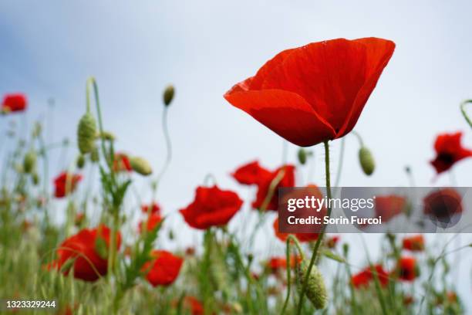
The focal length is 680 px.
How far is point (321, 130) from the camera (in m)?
0.256
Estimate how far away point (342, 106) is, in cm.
26.0
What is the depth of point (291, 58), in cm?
25.5
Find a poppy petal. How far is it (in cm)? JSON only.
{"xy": [284, 115], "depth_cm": 25.6}
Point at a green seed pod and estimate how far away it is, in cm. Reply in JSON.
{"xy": [314, 286], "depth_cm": 27.9}
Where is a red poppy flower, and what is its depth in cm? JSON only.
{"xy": [314, 89], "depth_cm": 26.0}
